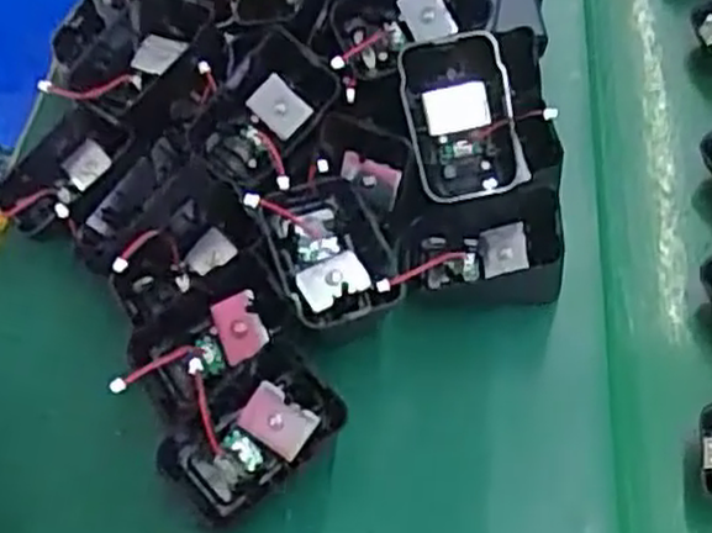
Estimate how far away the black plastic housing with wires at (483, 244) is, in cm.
39.1
